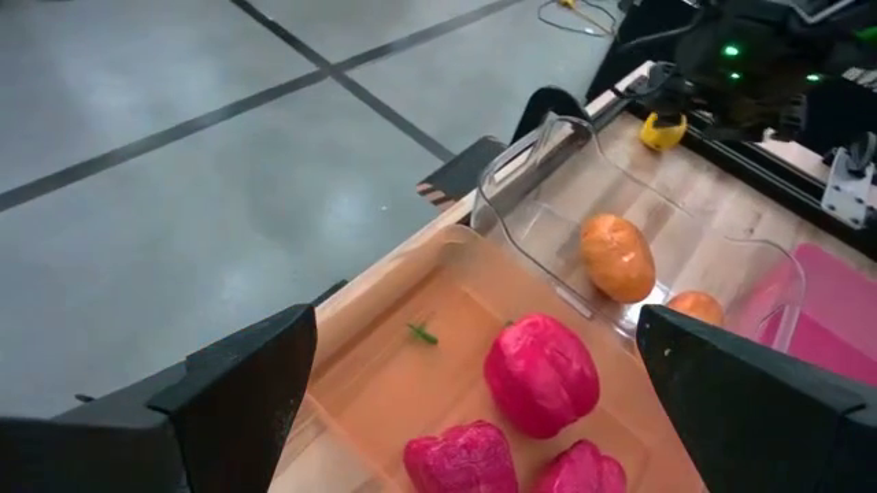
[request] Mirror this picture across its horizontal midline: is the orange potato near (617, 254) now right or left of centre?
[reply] right
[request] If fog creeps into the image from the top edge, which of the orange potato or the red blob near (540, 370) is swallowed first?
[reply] the orange potato
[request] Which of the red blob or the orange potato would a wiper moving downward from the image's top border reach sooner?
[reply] the orange potato
